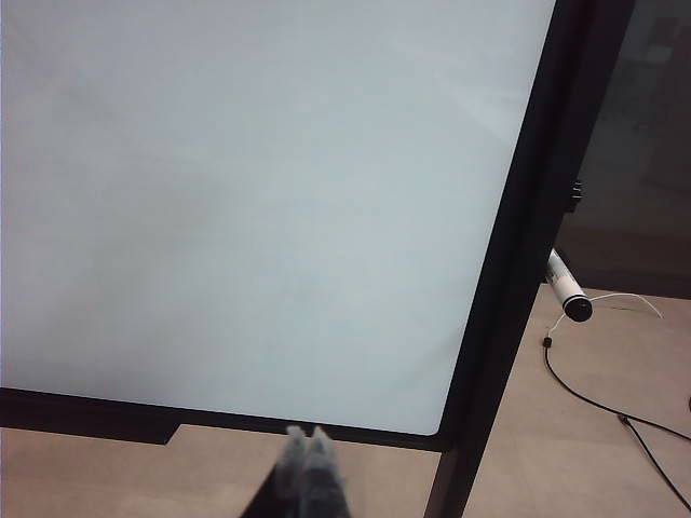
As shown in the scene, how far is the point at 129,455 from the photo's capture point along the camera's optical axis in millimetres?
1221

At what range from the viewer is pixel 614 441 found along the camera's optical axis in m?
1.450

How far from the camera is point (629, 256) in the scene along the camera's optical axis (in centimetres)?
217.3

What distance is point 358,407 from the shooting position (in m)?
0.407

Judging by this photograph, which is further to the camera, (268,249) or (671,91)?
(671,91)

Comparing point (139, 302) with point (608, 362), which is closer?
point (139, 302)

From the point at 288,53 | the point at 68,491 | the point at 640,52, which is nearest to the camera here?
the point at 288,53

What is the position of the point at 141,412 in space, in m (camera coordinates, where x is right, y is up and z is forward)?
(-0.176, -0.131, 0.415)

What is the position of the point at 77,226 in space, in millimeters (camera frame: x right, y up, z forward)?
(-192, 22, 346)

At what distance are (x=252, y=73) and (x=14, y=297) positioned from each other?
10.00 inches

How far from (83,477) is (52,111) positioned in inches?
44.39

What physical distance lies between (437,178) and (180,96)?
168mm

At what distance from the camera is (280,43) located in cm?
28.6

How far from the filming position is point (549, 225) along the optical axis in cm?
31.2

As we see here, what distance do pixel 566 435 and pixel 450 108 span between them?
4.670 ft

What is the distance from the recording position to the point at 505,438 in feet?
4.602

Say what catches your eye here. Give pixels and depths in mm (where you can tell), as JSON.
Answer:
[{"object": "dark cable", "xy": [605, 406]}, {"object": "pen", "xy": [565, 288], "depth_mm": 308}, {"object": "whiteboard", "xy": [249, 194], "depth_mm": 329}]

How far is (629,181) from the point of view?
2004 mm
